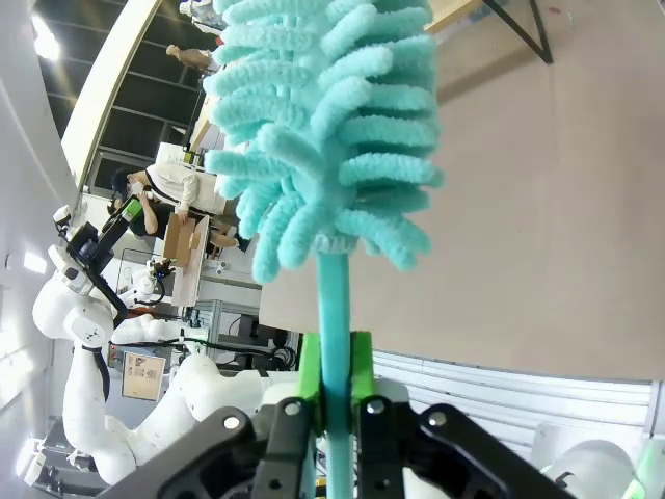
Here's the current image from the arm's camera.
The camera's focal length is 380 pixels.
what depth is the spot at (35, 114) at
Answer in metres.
It's about 2.48m away.
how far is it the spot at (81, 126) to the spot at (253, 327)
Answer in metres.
I'd say 4.72m.
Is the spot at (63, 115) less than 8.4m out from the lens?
yes
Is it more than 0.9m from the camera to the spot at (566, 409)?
no
